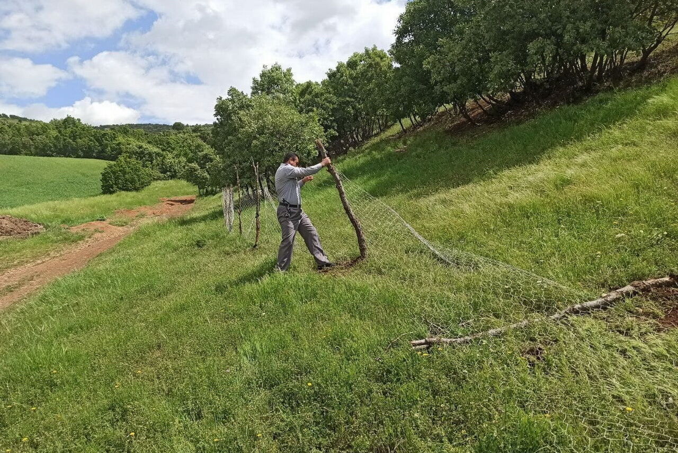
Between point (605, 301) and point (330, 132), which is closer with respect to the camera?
point (605, 301)

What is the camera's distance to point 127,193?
36.3 metres

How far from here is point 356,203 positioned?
10.1 metres

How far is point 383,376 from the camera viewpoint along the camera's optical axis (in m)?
3.46

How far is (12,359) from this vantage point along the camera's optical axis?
5133 mm

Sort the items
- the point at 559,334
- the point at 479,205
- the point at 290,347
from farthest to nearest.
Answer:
the point at 479,205, the point at 290,347, the point at 559,334

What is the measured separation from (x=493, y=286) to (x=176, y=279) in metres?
6.57

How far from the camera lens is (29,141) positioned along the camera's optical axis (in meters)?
75.8

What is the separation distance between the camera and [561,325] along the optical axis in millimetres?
3475

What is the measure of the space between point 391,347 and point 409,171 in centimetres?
1028

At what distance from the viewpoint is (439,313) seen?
4.14 m

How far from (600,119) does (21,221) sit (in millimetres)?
27276

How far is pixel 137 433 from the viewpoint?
333 cm

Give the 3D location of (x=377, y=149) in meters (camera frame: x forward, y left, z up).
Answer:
(21.38, -2.30, 4.59)

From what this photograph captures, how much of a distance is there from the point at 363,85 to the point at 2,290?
24761 mm

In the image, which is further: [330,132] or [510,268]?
[330,132]

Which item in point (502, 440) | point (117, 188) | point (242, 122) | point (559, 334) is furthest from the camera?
point (117, 188)

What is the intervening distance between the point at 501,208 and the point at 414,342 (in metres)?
4.23

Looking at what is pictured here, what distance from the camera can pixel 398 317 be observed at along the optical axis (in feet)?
14.0

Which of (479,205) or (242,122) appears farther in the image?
(242,122)

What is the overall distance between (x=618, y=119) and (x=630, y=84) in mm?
3034

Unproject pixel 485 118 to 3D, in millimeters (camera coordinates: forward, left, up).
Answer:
(16016, -6574, 4862)

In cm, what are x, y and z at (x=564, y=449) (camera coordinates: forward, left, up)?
(242, -153, -151)
